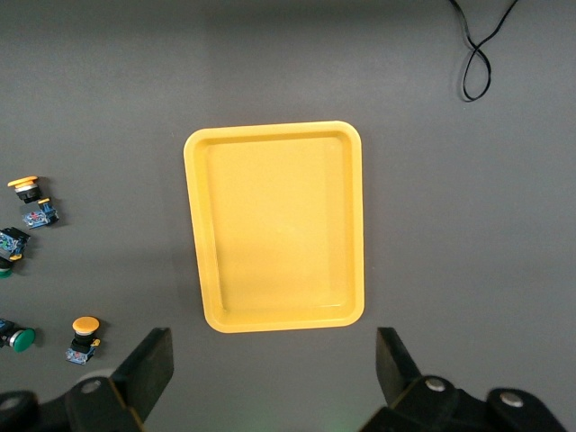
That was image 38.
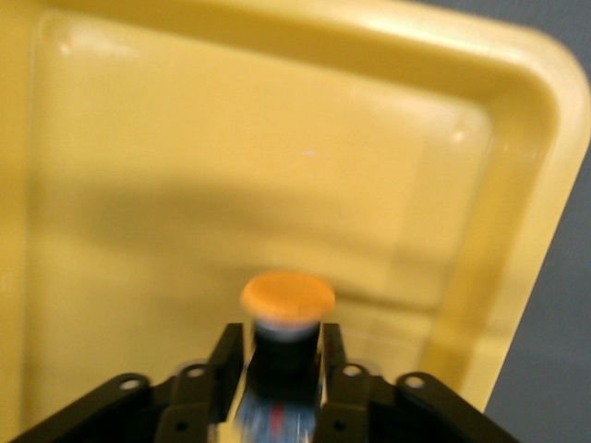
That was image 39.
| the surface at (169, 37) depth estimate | 16.1 centimeters |
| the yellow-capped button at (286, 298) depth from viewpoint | 14.5 centimeters |
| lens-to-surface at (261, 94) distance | 16.5 centimeters |
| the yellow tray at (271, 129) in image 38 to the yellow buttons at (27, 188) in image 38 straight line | 39.1 centimeters |
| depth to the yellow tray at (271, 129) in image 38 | 51.5 centimeters |
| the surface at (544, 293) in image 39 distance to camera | 18.1 centimeters |
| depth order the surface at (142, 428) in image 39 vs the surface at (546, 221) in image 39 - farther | the surface at (546, 221) in image 39 |
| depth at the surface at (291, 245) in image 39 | 18.0 centimeters |
